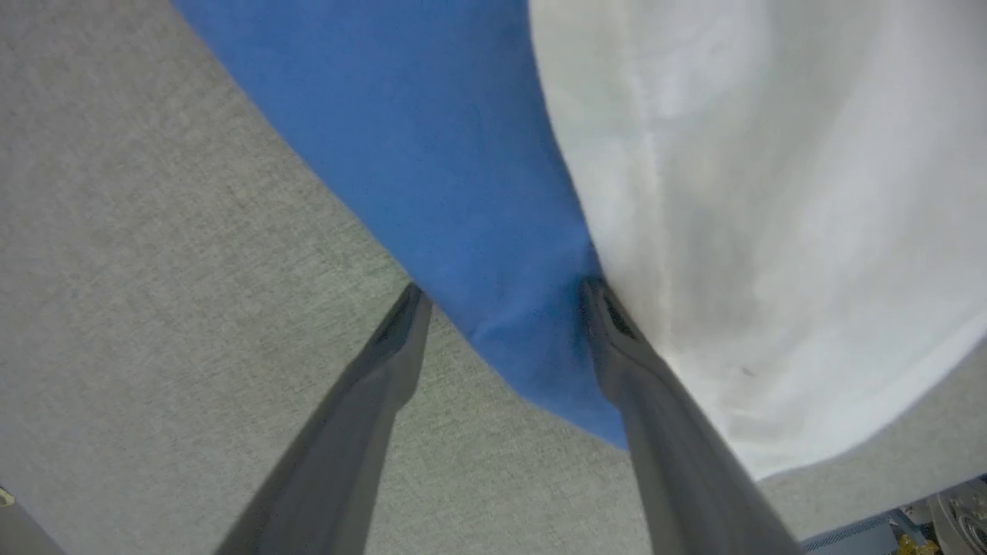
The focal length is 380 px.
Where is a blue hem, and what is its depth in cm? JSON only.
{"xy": [494, 230], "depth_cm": 9.5}
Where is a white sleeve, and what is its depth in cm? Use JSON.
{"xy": [772, 230], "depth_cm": 8.8}
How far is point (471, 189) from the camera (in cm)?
9.2
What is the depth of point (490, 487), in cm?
12.6
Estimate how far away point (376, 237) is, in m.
0.098
